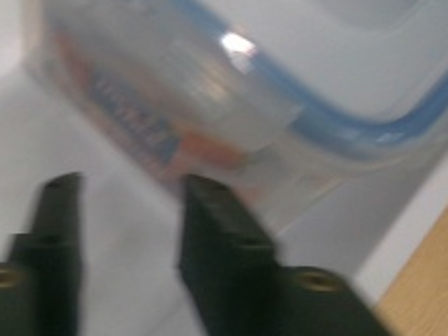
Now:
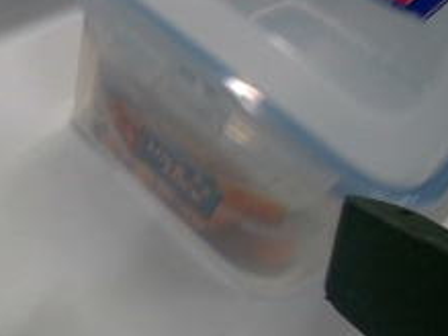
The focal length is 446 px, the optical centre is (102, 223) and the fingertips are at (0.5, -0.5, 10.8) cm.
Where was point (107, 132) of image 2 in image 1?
[56, 71]
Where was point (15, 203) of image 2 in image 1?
out of view
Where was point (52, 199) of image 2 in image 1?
out of view
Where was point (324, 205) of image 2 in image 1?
[286, 147]
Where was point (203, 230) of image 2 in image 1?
[163, 179]
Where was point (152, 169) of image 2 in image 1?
[105, 111]
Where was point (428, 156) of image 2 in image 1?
[416, 80]
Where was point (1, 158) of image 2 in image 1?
out of view
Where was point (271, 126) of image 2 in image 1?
[216, 54]
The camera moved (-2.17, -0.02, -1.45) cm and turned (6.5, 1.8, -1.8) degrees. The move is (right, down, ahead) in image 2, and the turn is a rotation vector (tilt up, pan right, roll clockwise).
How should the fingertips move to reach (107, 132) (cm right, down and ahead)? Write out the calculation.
Match in image 1: (56, 71)
Lens distortion: small
Without the rotation = (56, 71) rotated by (-6.5, -1.8, 1.8) degrees = (47, 124)
Parallax in x = 47 - 107 = -60 px
Pixels from centre = 47 - 102 = -55 px
Depth = (focal length * move right - pixels from centre * move ahead) / parallax = (446 * (-2.17) - (-55) * (-1.45)) / (-60) = (-967.82 - 79.75) / (-60) = -1047.57 / (-60) = 17.5 cm
Right of the camera = (x - centre x) * depth / focal length = (107 - 102) * 17.5 / 446 = 0.2 cm
Down from the camera = (y - centre y) * depth / focal length = (132 - 223) * 17.5 / 446 = -3.6 cm
From the fingertips = (right, down, depth) - fingertips = (0.2, -3.6, 17.5) - (0.5, -0.5, 10.8) = (-0.3, -3.1, 6.7) cm
Between the fingers? no
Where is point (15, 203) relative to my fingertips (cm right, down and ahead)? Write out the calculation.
Match in image 1: out of view, so can't triangulate
Depth by eye ≈ 16.5 cm
Right of the camera = (x - centre x) * depth / focal length = (15 - 102) * 16.5 / 446 = -3.2 cm
Down from the camera = (y - centre y) * depth / focal length = (203 - 223) * 16.5 / 446 = -0.7 cm
From the fingertips = (right, down, depth) - fingertips = (-3.2, -0.7, 16.5) - (0.5, -0.5, 10.8) = (-3.7, -0.2, 5.7) cm
Between the fingers? no
